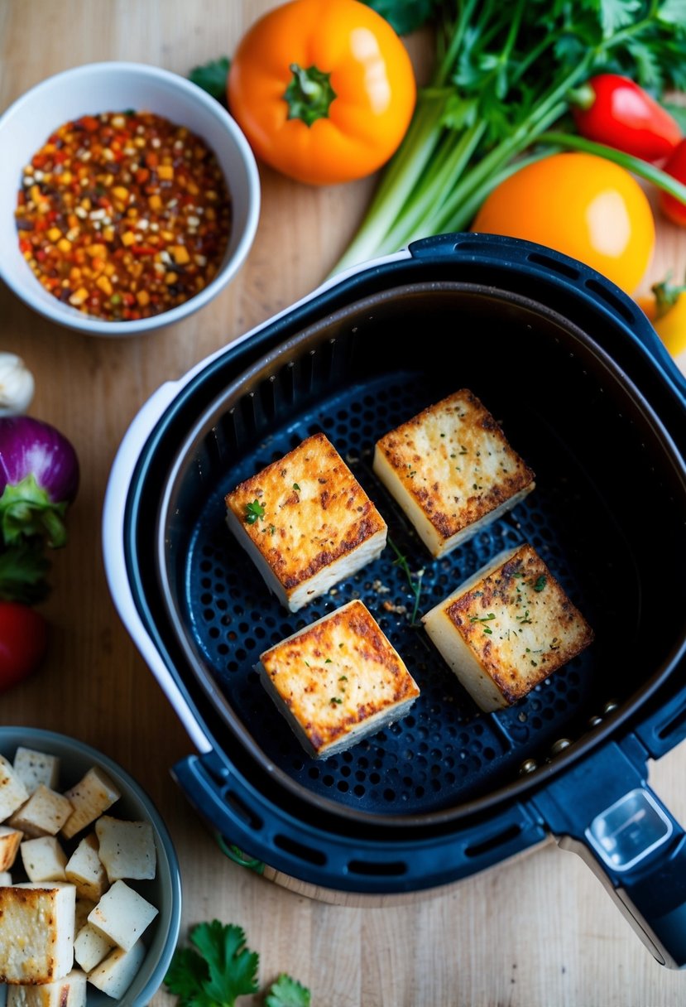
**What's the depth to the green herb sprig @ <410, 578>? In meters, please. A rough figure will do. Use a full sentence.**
The camera sees the green herb sprig @ <410, 578> at a depth of 0.57 meters.

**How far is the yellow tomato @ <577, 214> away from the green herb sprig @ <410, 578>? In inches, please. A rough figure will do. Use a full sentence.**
The segment joining the yellow tomato @ <577, 214> and the green herb sprig @ <410, 578> has a length of 6 inches.

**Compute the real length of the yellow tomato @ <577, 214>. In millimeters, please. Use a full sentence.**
The maximum extent of the yellow tomato @ <577, 214> is roughly 69 millimeters.

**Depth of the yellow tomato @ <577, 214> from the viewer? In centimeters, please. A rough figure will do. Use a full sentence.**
The yellow tomato @ <577, 214> has a depth from the camera of 58 centimeters.

